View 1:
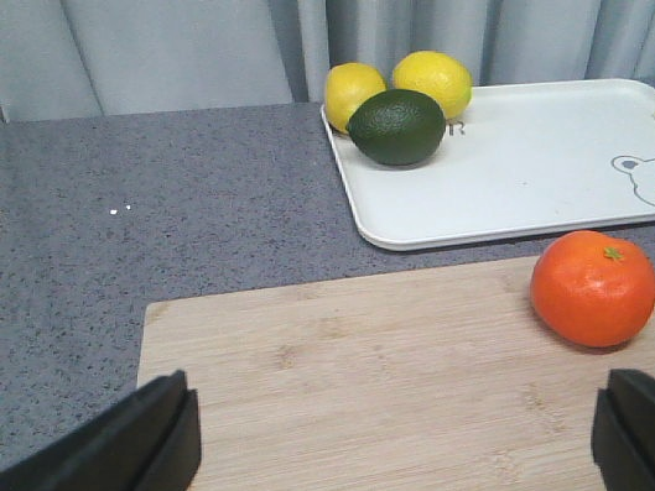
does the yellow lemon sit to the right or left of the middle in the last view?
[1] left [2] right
2
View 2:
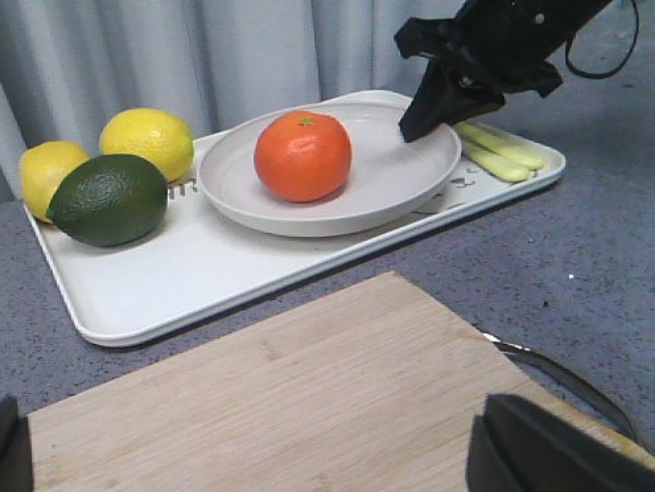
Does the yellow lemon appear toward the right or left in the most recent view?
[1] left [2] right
1
